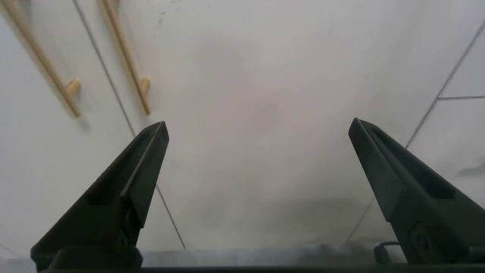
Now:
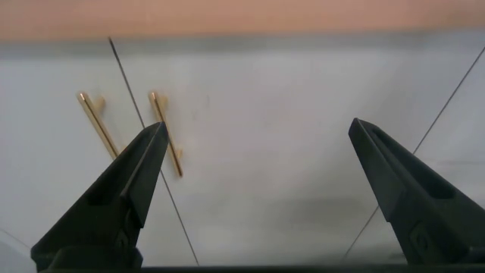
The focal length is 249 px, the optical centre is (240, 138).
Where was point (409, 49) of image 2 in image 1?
out of view
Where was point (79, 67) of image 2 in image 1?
out of view
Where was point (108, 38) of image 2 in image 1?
out of view
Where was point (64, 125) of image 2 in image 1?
out of view
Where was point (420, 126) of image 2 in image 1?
[469, 26]
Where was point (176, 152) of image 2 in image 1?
[136, 76]
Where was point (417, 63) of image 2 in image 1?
out of view
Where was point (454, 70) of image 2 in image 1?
out of view
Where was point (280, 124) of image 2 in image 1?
[276, 22]
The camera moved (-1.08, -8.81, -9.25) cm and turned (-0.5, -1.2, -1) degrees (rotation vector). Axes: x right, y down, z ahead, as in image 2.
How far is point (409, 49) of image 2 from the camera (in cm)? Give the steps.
In image 1: out of view, so can't triangulate
Depth: about 24.3 cm
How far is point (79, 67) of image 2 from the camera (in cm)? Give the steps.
In image 1: out of view, so can't triangulate
Depth: about 25.1 cm
